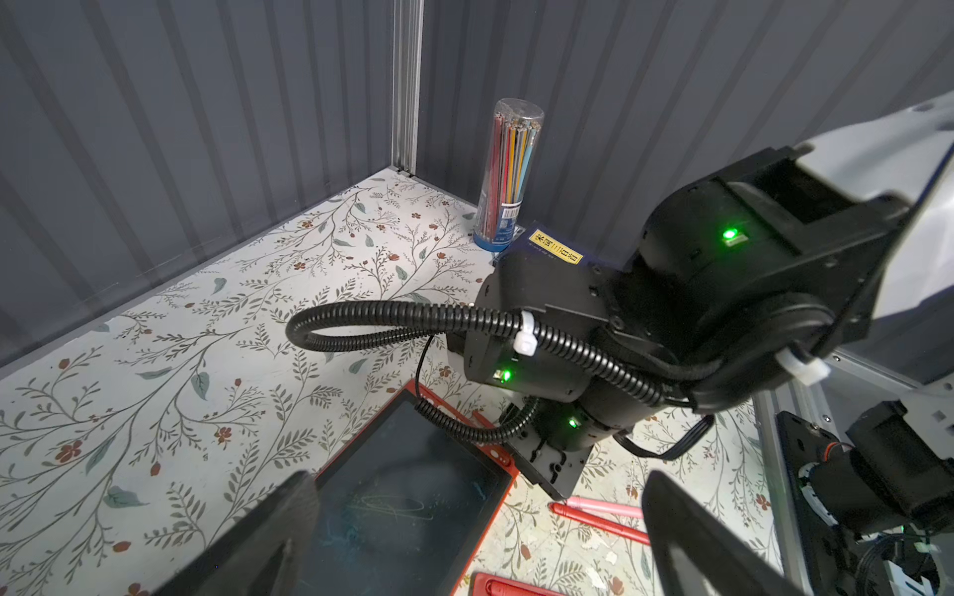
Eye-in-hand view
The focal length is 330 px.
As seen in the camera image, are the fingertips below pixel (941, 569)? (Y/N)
N

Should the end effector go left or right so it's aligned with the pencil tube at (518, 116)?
Right

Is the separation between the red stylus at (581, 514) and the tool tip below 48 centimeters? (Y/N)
Y

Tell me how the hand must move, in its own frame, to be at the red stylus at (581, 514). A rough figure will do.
10 centimeters right; 22 centimeters down; 13 centimeters forward

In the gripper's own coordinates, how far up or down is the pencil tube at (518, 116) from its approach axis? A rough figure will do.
9 centimeters up

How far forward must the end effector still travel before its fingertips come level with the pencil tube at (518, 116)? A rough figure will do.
43 centimeters

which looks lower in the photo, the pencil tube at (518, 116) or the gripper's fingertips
The gripper's fingertips

